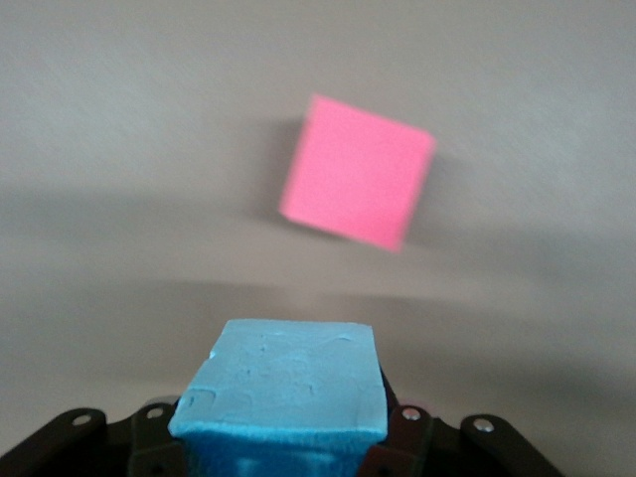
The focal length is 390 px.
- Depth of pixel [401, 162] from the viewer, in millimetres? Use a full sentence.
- In camera coordinates, pixel [401, 162] has a depth of 186 mm.
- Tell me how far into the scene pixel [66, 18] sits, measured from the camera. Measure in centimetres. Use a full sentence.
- Measured from the camera, pixel [66, 18] is 23 cm away.
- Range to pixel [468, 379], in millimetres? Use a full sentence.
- Along the camera's viewing axis, pixel [468, 379] is 268 mm out.
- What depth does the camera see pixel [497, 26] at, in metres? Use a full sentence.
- Relative to the camera, pixel [497, 26] sits at a depth of 0.23 m.
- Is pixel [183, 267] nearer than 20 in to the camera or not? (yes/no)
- yes
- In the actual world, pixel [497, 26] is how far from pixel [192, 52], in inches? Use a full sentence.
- The distance from pixel [497, 26] to pixel [192, 52] is 7 in.
